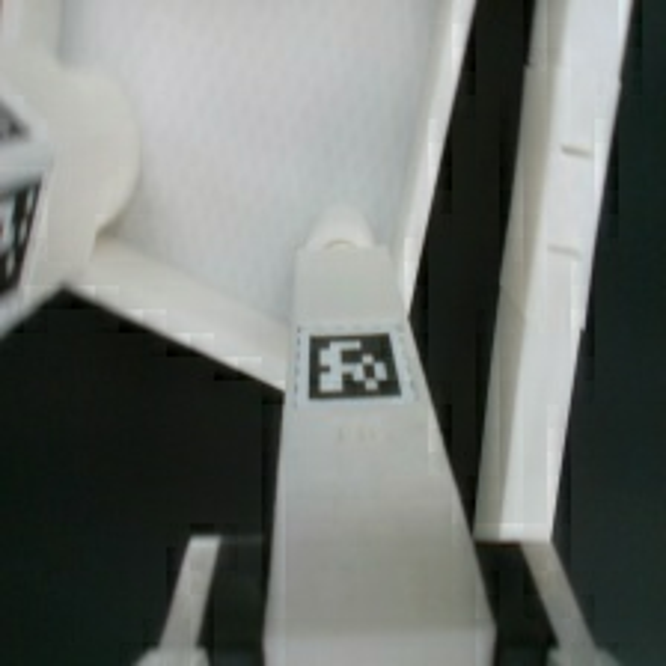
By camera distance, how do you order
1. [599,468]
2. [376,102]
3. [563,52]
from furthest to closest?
[599,468] > [376,102] > [563,52]

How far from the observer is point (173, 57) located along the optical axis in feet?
0.60

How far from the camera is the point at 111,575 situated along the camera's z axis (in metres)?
0.22

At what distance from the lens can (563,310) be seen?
0.17 m

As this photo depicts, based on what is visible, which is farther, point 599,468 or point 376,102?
point 599,468

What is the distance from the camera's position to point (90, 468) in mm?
215

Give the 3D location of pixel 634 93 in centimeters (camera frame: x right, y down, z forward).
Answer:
(11.7, -5.2, 18.5)

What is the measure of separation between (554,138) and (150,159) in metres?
0.15

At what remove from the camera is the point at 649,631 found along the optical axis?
22.5 cm

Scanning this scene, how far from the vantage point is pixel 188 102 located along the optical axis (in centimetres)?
18.5

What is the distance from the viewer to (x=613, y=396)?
0.675 ft

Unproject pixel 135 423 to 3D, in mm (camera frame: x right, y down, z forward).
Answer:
(-91, 24, 211)

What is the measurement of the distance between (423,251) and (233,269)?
8.0 centimetres

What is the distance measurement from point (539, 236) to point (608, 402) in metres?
0.07

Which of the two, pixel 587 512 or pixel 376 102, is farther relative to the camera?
pixel 587 512

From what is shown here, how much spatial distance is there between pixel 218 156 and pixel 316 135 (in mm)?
40

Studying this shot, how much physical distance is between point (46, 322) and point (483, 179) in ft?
0.62

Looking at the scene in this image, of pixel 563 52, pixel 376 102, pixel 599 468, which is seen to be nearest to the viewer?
pixel 563 52

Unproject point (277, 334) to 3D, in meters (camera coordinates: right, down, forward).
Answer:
(-0.025, 0.002, 0.196)

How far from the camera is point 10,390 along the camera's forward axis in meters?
0.21

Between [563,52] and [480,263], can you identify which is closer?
[563,52]

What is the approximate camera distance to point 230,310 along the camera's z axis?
0.20 m

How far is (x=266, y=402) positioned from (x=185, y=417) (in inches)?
1.43
